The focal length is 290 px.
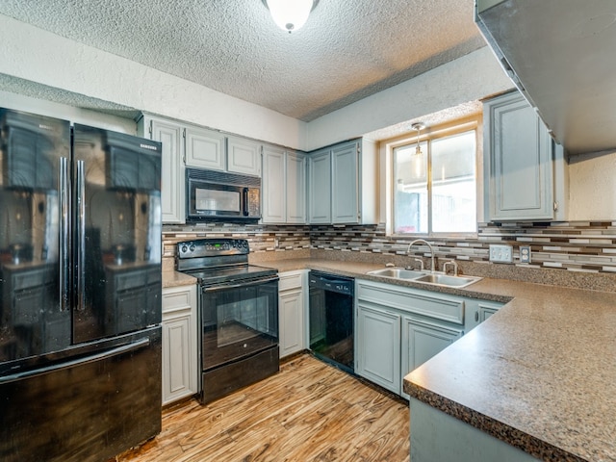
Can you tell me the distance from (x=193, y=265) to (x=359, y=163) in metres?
1.80

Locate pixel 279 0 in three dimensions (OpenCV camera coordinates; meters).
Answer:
(-0.14, -1.12, 1.42)

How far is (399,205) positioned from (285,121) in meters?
1.49

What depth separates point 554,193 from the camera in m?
1.71

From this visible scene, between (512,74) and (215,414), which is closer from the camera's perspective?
(512,74)

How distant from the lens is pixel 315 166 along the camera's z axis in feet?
10.6

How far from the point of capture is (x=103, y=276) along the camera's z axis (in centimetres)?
155

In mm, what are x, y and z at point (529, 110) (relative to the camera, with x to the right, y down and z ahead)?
(1331, -725, 1750)

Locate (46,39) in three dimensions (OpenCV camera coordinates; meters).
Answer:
(-1.59, -1.16, 1.78)

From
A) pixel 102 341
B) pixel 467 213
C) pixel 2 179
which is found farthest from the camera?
pixel 467 213

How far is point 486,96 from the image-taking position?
76.0 inches

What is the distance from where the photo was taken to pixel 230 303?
88.7 inches

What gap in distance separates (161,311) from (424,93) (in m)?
2.42

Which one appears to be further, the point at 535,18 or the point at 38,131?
the point at 38,131

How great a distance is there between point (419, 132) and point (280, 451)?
267 centimetres

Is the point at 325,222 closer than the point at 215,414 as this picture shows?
No

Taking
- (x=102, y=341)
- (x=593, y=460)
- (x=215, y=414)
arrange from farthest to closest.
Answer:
(x=215, y=414), (x=102, y=341), (x=593, y=460)

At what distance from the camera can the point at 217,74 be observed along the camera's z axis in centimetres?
231

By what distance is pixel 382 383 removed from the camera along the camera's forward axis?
2.23 m

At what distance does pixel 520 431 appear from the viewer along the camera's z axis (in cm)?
55

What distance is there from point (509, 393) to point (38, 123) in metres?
2.06

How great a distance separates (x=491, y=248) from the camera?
2.17 metres

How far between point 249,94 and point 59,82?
1353mm
